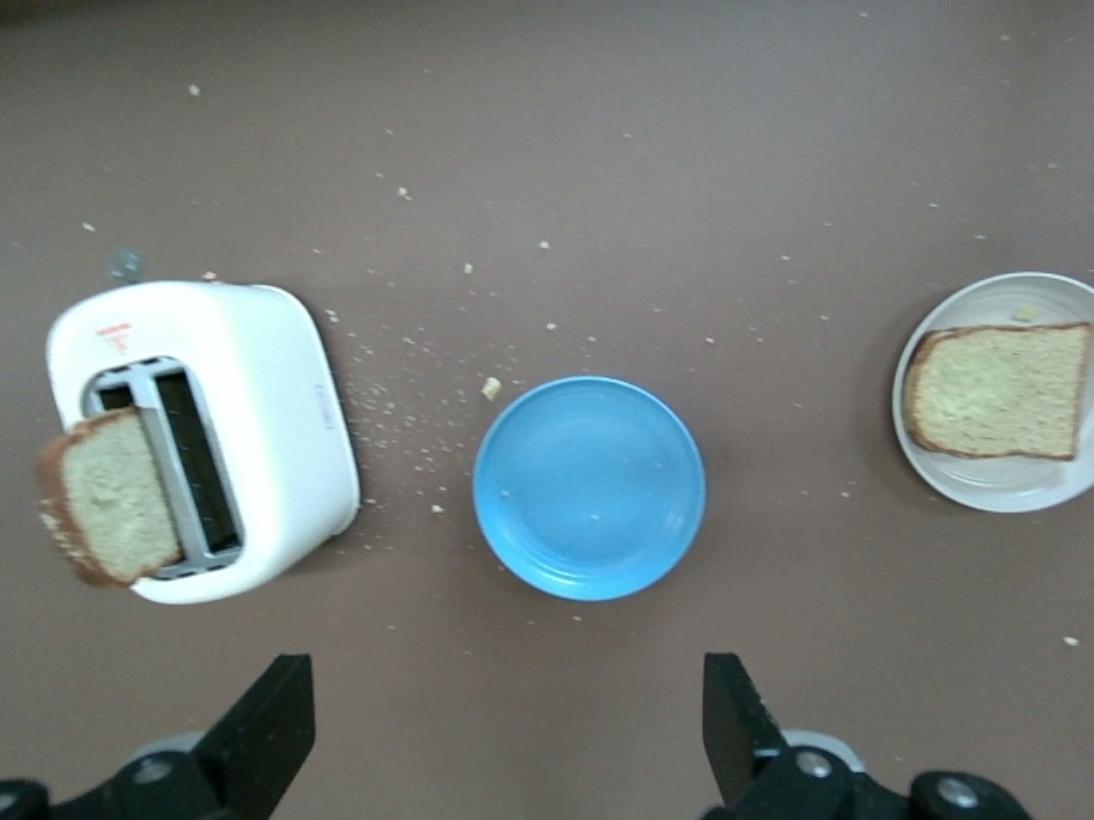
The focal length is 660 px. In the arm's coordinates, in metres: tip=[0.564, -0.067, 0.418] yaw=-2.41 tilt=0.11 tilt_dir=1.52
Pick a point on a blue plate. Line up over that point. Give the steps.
Blue plate: pixel (590, 486)
Where the gripper would land: (577, 409)
Gap right in the picture ≈ 0.011 m
Gap up in the picture ≈ -0.069 m
Picture right, in the arm's axes = (cos(yaw), sin(yaw)) = (cos(-2.41), sin(-2.41)) = (-0.744, -0.668)
Picture up, in the arm's axes = (-sin(yaw), cos(yaw)) = (0.668, -0.744)
Move = gap right × picture right + gap up × picture up = 0.011 × (-0.744, -0.668) + (-0.069) × (0.668, -0.744) = (-0.054, 0.044) m
Target = tip + move = (0.564, -0.067) + (-0.054, 0.044) = (0.510, -0.023) m
Distance to move = √((-0.054)² + 0.044²) = 0.070 m
Lined up already (within 0.02 m)? 0.070 ≥ 0.02, so no
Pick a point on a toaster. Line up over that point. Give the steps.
Toaster: pixel (223, 368)
Where the gripper would land: (577, 409)
Gap right in the picture ≈ -0.227 m
Gap up in the picture ≈ 0.054 m
Picture right, in the arm's axes = (cos(yaw), sin(yaw)) = (cos(-2.41), sin(-2.41)) = (-0.744, -0.668)
Picture up, in the arm's axes = (-sin(yaw), cos(yaw)) = (0.668, -0.744)
Move = gap right × picture right + gap up × picture up = -0.227 × (-0.744, -0.668) + 0.054 × (0.668, -0.744) = (0.205, 0.111) m
Target = tip + move = (0.564, -0.067) + (0.205, 0.111) = (0.769, 0.044) m
Distance to move = √(0.205² + 0.111²) = 0.233 m
Lined up already (within 0.02 m)? 0.233 ≥ 0.02, so no
